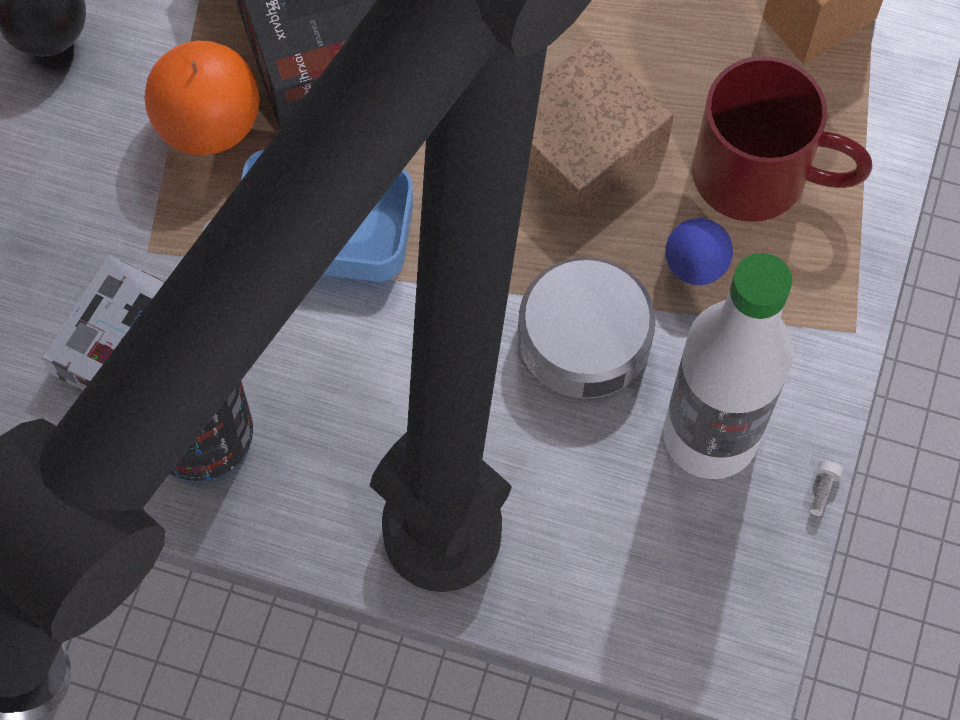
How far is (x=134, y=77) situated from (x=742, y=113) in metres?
0.406

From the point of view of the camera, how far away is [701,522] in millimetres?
1206

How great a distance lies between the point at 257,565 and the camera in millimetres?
1194

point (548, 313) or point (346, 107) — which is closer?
point (346, 107)

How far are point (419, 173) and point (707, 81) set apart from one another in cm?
20.5

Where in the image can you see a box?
(593, 128)

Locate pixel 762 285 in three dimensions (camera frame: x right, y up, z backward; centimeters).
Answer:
(14.5, 3.8, -101.3)

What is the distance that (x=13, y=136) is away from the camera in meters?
1.304

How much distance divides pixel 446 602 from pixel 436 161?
470mm

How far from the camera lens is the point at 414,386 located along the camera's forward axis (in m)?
0.970

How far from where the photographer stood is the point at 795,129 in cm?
128.6

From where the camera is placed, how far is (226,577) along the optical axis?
120.8 centimetres

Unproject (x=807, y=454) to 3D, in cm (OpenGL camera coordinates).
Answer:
(20.3, -5.9, -122.3)

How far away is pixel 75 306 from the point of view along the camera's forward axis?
1228 millimetres

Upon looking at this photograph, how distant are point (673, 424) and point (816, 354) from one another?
12.4 cm

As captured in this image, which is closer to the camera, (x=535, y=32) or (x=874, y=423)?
(x=535, y=32)

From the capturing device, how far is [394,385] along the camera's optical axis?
1239mm
